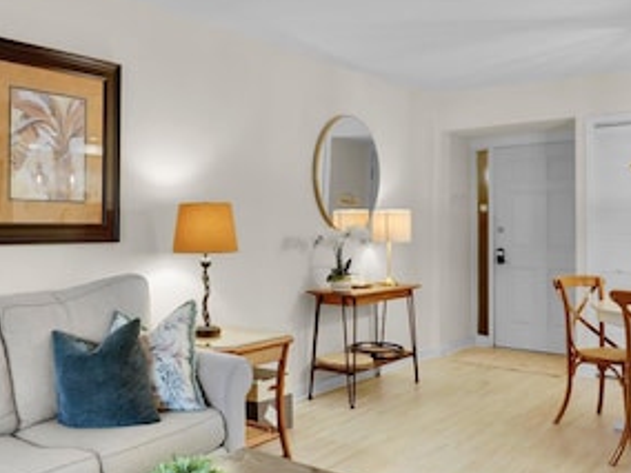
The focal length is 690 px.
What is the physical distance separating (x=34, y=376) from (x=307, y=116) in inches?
112

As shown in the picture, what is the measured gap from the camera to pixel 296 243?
4716mm

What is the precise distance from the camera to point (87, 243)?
10.6 feet

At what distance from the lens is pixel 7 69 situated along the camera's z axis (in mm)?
2878

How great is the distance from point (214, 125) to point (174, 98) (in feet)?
1.11

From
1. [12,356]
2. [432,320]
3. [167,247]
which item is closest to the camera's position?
[12,356]

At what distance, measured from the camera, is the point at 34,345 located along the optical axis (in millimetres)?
2601

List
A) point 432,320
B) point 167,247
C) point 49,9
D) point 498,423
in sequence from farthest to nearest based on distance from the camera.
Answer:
point 432,320 > point 498,423 > point 167,247 > point 49,9

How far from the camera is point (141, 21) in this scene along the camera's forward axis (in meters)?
3.56

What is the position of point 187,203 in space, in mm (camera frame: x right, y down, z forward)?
(-711, -182, 3713)

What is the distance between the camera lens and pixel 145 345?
2.81 meters

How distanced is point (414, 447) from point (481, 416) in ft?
2.71

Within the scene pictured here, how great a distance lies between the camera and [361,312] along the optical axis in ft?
17.6

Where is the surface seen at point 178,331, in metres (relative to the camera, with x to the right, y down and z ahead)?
(-0.59, 0.41, 2.89)

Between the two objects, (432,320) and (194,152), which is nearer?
(194,152)

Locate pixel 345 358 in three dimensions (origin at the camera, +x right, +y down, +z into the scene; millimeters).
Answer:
(176, 844, 4886)

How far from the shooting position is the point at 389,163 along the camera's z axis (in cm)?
578

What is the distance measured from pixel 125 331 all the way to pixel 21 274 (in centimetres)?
67

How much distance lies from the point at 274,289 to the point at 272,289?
0.02 m

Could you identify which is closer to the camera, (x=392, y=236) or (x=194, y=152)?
(x=194, y=152)

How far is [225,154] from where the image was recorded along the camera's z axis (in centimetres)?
411

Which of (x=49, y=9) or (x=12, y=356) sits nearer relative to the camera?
(x=12, y=356)

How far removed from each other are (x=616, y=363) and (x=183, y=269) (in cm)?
239
